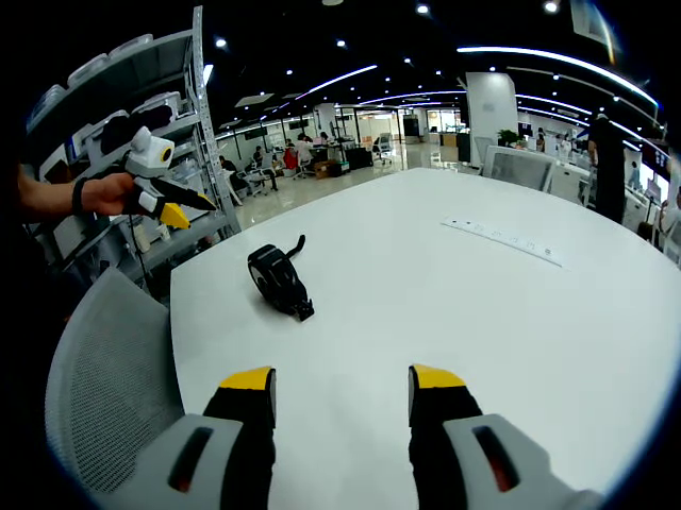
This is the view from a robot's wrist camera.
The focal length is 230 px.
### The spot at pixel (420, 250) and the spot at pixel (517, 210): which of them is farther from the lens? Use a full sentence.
Of the spot at pixel (420, 250) and the spot at pixel (517, 210), the more distant from the viewpoint is the spot at pixel (517, 210).

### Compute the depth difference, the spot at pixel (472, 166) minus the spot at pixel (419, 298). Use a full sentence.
With the spot at pixel (419, 298) set to zero depth, the spot at pixel (472, 166) sits at 407.2 centimeters.

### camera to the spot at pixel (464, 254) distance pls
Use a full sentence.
From the viewpoint of this photo, the spot at pixel (464, 254) is 36.1 centimeters away.

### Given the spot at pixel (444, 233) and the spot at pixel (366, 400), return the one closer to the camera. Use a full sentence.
Comparing how far the spot at pixel (444, 233) and the spot at pixel (366, 400) are from the camera, the nearer is the spot at pixel (366, 400).

